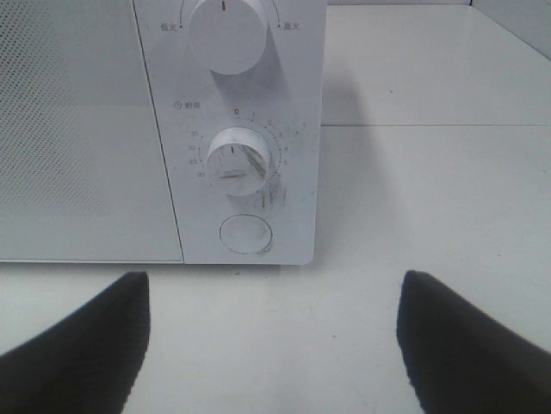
The small round button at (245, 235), when compared with the microwave at (161, 120) in the photo, sits on the right.
As the camera sees it, getting the small round button at (245, 235) to the knob at (228, 29) takes a move of 0.1 centimetres to the left, 10.4 centimetres up and 9.4 centimetres back.
Toward the small round button, the microwave at (161, 120) must move in the image in this vertical direction: down.
